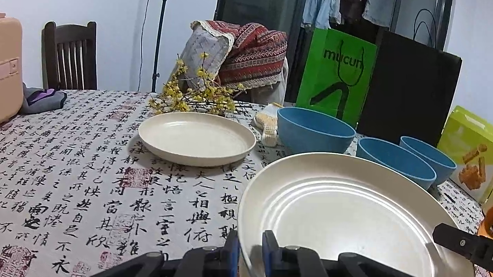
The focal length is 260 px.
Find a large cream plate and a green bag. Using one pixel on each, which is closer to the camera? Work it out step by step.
Large cream plate: pixel (203, 140), depth ≈ 46.1 cm
Green bag: pixel (340, 61), depth ≈ 62.3 cm
Comparison: 46.1 < 62.3
Closer to the camera: large cream plate
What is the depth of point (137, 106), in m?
0.571
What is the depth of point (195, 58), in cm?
102.9
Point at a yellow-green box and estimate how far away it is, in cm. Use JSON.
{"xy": [465, 140], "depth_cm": 51.8}
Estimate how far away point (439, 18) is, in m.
1.870
